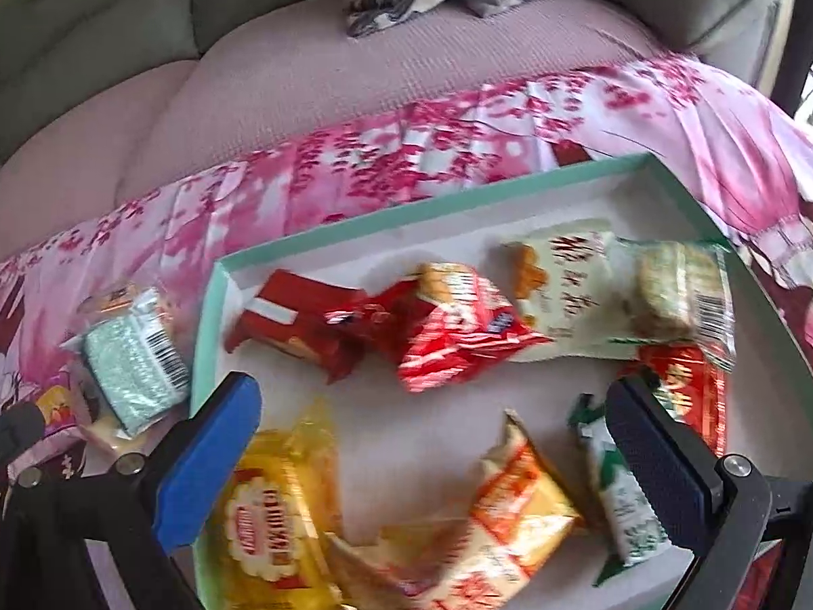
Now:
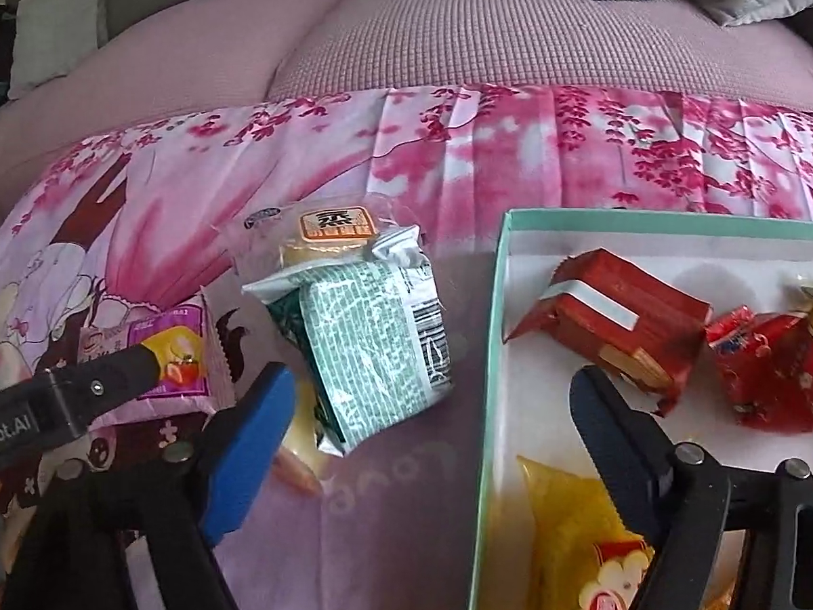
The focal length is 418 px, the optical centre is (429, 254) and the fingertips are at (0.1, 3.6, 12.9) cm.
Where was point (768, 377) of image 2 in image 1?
[398, 337]
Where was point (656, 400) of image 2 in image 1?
[327, 373]
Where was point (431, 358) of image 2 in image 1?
[168, 369]
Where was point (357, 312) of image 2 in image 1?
[114, 347]
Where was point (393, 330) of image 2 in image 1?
[137, 354]
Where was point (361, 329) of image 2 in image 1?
[118, 357]
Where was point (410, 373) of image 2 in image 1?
[156, 381]
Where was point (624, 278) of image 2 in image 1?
[290, 286]
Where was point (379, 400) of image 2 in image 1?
[140, 399]
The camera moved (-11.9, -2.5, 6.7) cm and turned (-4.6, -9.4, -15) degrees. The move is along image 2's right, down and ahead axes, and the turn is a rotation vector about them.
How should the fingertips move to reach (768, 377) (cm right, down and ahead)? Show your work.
In image 1: (398, 337)
Lens distortion: too large to triangulate
Estimated depth ≈ 11.6 cm
Right of the camera ≈ 13.1 cm
Down from the camera ≈ 4.7 cm
Offset = (right, down, depth) − fingertips = (13.1, 4.7, 11.6) − (0.1, 3.6, 12.9) = (13.0, 1.1, -1.3) cm
If I closed now, would that point be between the fingertips? no
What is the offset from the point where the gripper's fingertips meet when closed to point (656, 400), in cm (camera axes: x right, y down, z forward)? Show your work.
In image 1: (327, 373)
Lens distortion: too large to triangulate
Estimated depth ≈ 14.6 cm
Right of the camera ≈ 9.4 cm
Down from the camera ≈ 6.0 cm
Offset = (right, down, depth) − fingertips = (9.4, 6.0, 14.6) − (0.1, 3.6, 12.9) = (9.3, 2.4, 1.7) cm
If I closed now, would that point be between the fingertips? no
